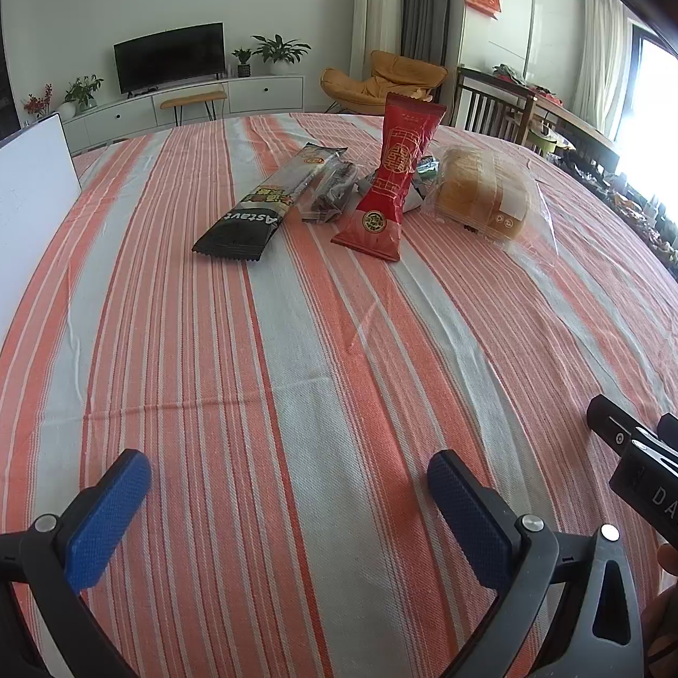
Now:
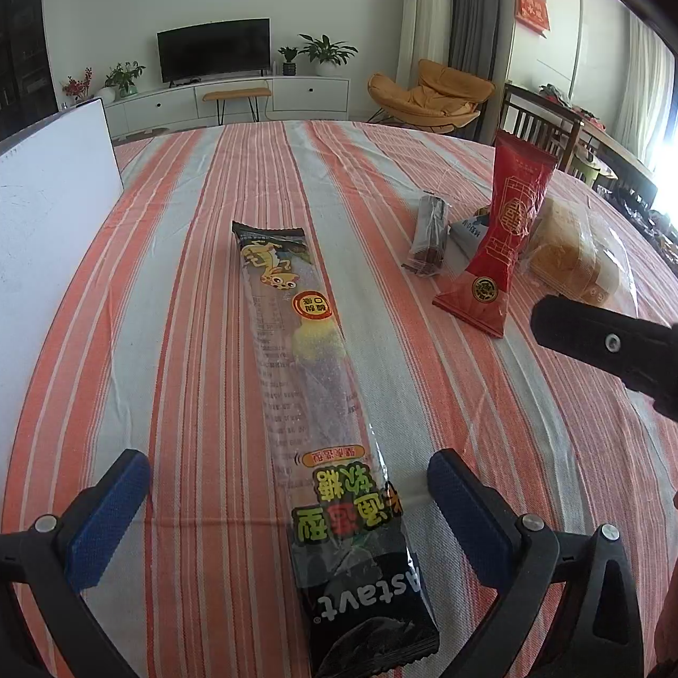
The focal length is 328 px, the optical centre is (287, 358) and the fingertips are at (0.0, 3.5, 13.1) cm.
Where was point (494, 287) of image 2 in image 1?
[382, 218]
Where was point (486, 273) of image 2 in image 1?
[374, 208]
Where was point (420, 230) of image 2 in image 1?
[319, 186]
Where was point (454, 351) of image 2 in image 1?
[347, 272]
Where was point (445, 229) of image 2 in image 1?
[349, 185]
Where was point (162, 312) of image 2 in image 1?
[107, 275]
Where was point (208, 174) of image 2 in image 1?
[153, 170]
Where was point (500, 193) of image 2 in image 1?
[386, 142]
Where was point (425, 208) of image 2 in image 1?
[327, 169]
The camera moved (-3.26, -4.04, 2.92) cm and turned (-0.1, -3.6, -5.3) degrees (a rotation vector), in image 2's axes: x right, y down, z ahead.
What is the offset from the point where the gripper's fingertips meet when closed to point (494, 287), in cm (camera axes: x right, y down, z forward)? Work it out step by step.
Match in image 1: (382, 218)
Lens distortion: too large to triangulate
Depth ≈ 14.3 cm
Right of the camera ≈ 10.8 cm
Down from the camera ≈ -3.7 cm
From the fingertips = (right, down, depth) - fingertips = (10.8, -3.7, 14.3) - (0.0, 3.5, 13.1) = (10.8, -7.2, 1.2) cm
Between the fingers? no
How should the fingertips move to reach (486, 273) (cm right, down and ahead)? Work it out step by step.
Match in image 1: (374, 208)
Lens distortion: too large to triangulate
Depth ≈ 14.3 cm
Right of the camera ≈ 10.3 cm
Down from the camera ≈ -4.4 cm
From the fingertips = (right, down, depth) - fingertips = (10.3, -4.4, 14.3) - (0.0, 3.5, 13.1) = (10.3, -7.9, 1.2) cm
Between the fingers? no
